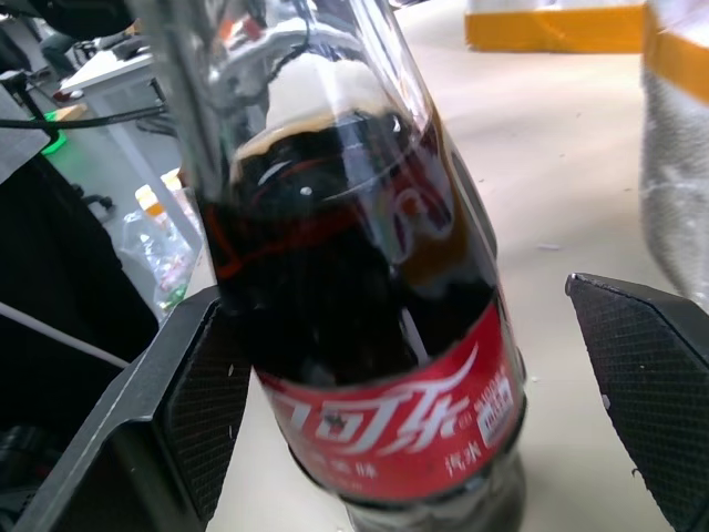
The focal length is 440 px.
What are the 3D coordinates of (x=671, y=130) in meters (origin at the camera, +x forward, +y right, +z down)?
(0.154, 0.113, -0.048)

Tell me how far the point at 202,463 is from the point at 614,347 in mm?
76

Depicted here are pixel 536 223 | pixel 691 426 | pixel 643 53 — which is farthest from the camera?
pixel 536 223

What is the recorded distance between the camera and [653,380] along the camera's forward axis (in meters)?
0.071

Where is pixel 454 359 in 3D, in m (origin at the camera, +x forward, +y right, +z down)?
(0.065, 0.015, 0.014)

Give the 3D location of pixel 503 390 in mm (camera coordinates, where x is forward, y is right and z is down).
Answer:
(75, 26, 22)

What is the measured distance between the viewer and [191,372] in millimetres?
64

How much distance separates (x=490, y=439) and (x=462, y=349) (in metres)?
0.022

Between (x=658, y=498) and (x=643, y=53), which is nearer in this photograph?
(x=658, y=498)

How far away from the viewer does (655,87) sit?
15.4 cm

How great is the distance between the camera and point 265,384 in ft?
0.247

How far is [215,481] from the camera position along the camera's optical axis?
70 millimetres

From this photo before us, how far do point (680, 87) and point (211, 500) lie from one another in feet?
0.573

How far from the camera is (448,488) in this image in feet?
0.252

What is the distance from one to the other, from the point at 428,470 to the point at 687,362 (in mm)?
43

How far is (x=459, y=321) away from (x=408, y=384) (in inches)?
0.47

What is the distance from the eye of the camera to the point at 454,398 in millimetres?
68

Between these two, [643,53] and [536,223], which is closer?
[643,53]

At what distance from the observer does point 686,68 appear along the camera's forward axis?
0.135 metres

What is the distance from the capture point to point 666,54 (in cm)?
14.2

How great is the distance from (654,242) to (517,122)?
0.143 metres

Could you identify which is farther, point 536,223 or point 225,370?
point 536,223

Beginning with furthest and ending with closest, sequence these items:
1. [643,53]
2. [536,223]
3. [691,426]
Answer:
[536,223], [643,53], [691,426]
